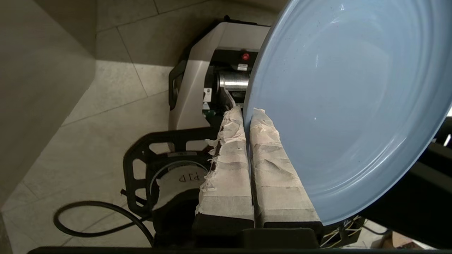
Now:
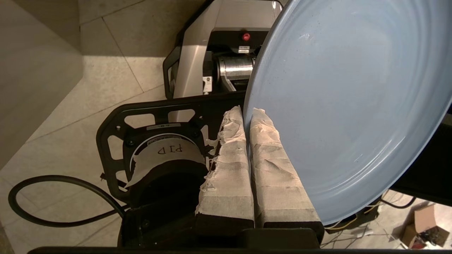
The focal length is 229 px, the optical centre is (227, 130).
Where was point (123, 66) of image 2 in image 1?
[131, 71]
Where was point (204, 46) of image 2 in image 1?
[207, 62]
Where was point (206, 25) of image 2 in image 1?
[211, 44]
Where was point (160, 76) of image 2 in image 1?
[164, 83]
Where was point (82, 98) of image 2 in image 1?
[90, 98]
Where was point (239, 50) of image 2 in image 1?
[238, 67]
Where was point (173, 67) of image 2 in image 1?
[178, 78]
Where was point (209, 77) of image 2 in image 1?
[210, 89]
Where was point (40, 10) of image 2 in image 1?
[70, 27]
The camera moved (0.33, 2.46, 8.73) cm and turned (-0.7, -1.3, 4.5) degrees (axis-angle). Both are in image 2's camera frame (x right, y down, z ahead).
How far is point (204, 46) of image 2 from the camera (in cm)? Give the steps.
Match in image 1: (207, 62)
Lens distortion: small
Without the rotation = (207, 62) rotated by (0.7, 1.3, -4.5) degrees = (207, 61)
Disparity in y = 61 - 46 = 15 px
Pixels from centre = 61 - 130 = -69 px
Depth = (focal length × move down - pixels from centre × move ahead) / disparity = (229 × 2.46 - (-69) × 8.73) / 15 = (563.34 - (-602.37)) / 15 = 1165.71 / 15 = 77.7 cm
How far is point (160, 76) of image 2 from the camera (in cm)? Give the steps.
Match in image 1: (164, 83)
Lens distortion: small
Without the rotation = (164, 83) rotated by (0.7, 1.3, -4.5) degrees = (166, 85)
Disparity in y = 85 - 76 = 9 px, too small to triangulate
Depth ≈ 100.8 cm
